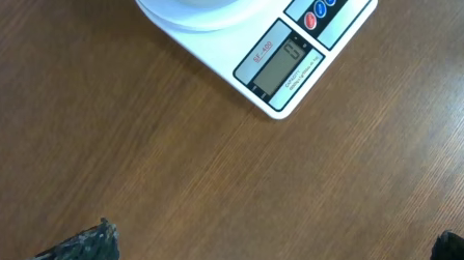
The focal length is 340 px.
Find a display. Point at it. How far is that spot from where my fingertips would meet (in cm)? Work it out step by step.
Where the fingertips would meet: at (276, 248), depth ≈ 9.5 cm
Display: at (290, 55), depth ≈ 30.4 cm
Forward = object depth - fingertip depth = 30.4 - 9.5 = 20.9 cm
Right of the fingertips ≈ 1.0 cm
Down from the fingertips ≈ -10.0 cm
Straight-line distance = sqrt(forward^2 + right^2 + down^2) = sqrt(20.9^2 + 1.0^2 + (-10.0)^2) = 23.2 cm
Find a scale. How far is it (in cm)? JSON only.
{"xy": [271, 38], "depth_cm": 30.2}
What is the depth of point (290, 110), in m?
0.303
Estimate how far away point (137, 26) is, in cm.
32.6
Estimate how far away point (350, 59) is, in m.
0.322
